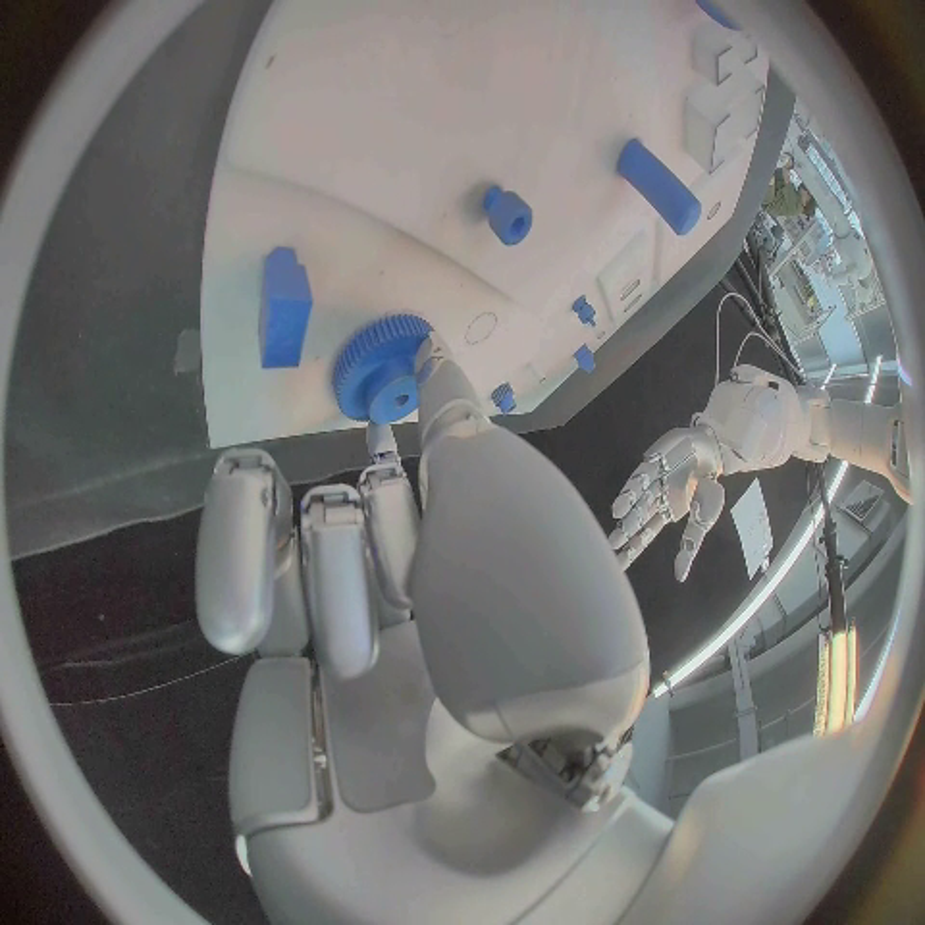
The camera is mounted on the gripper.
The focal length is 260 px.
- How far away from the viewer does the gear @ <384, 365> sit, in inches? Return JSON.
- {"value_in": 5}
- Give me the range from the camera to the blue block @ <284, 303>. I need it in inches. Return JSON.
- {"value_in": 2}
